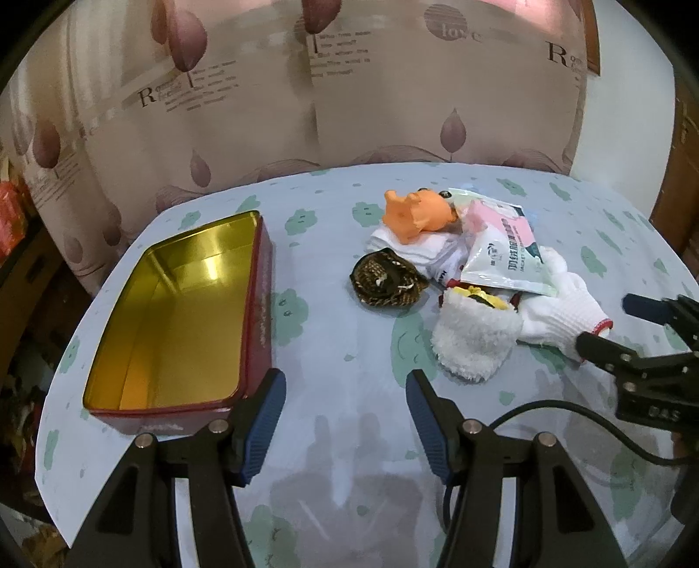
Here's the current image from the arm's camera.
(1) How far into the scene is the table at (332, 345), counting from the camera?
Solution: 8.4 in.
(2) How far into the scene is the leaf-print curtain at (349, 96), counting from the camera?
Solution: 13.8 in.
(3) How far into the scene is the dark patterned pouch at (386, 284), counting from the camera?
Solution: 8.8 in.
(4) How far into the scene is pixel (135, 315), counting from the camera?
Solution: 9.6 in.
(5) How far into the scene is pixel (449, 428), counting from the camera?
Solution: 2.9 in.
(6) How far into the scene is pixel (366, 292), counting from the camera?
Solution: 9.1 in.
